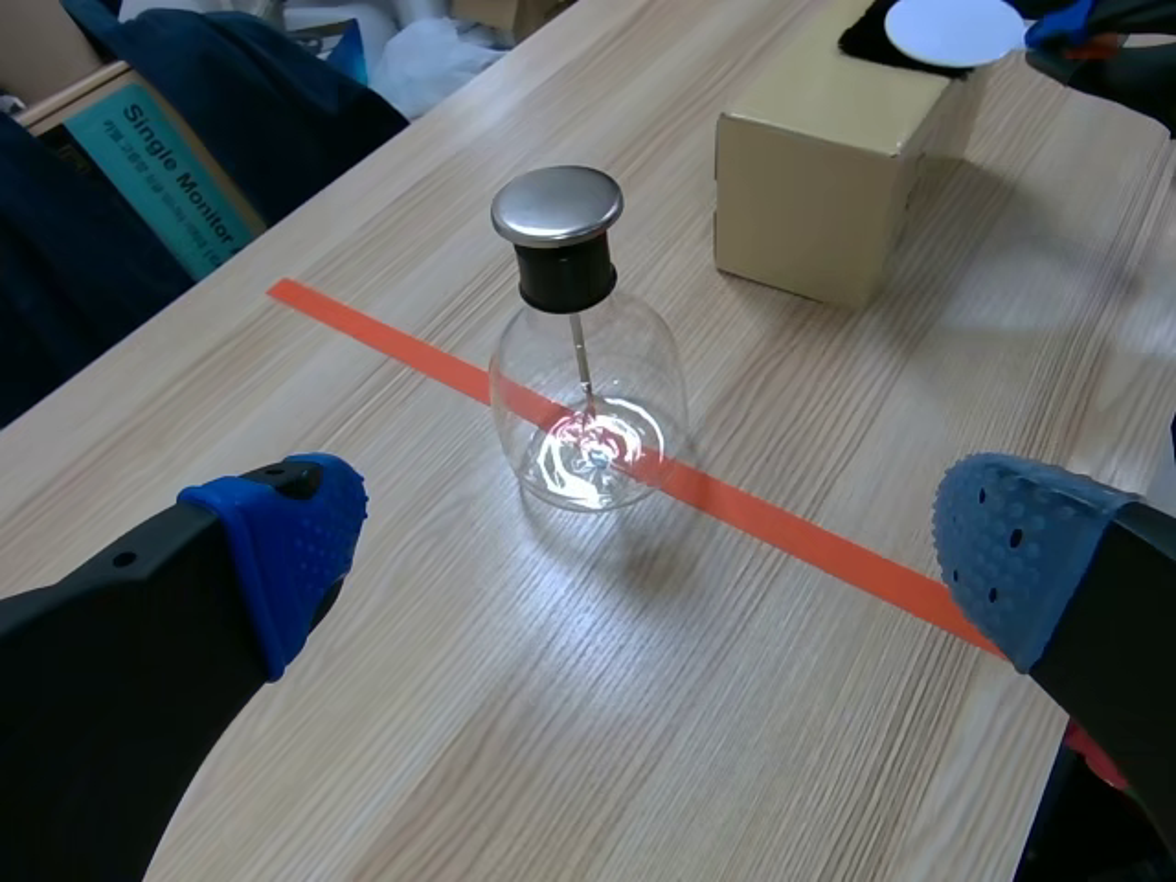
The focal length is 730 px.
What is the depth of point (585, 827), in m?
0.280
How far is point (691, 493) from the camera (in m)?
0.363
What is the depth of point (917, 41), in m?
0.376
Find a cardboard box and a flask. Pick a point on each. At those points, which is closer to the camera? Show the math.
Cardboard box: at (822, 146), depth ≈ 35.6 cm
Flask: at (585, 368), depth ≈ 30.7 cm
Compare the depths: 30.7 < 35.6
Closer: flask
